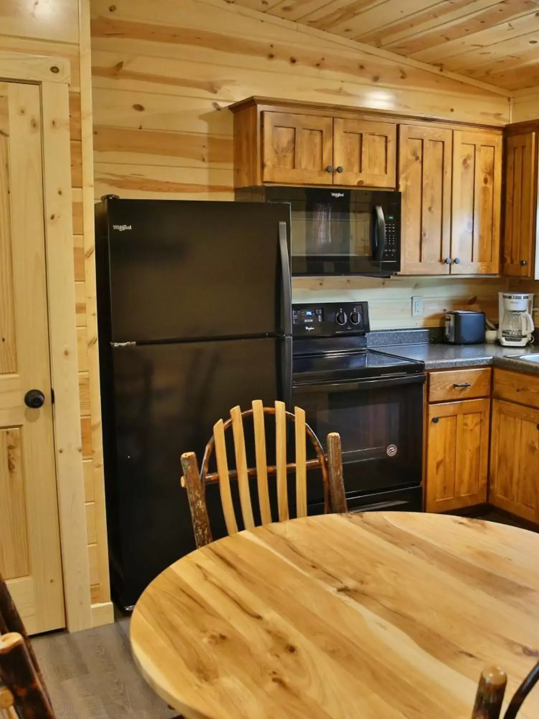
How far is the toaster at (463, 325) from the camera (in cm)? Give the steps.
Edge pixels: (444, 327), (486, 327)
Actual span ≈ 22.9 cm
Span in pixels = 486 - 444 = 42 px
Focal length ≈ 830 px
Distance from the camera = focal length · actual span / span in pixels = 830 · 22.9 / 42 = 452.5 cm
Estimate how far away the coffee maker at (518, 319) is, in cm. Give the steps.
Edge pixels: (516, 292), (517, 347)
Actual span ≈ 30.3 cm
Span in pixels = √((517 - 516)² + (347 - 292)²) = 55 px
Distance from the camera = focal length · actual span / span in pixels = 830 · 30.3 / 55 = 457.3 cm
